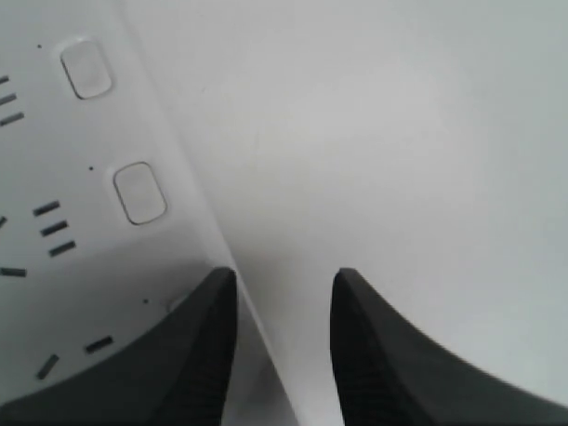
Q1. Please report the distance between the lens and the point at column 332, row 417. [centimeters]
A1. Around 15 cm.

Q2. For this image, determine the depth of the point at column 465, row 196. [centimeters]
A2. Around 18 cm.

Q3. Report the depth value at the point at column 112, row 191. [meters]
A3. Around 0.13 m.

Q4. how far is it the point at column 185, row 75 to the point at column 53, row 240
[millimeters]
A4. Around 76 mm.

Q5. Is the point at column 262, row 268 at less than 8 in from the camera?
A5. Yes.

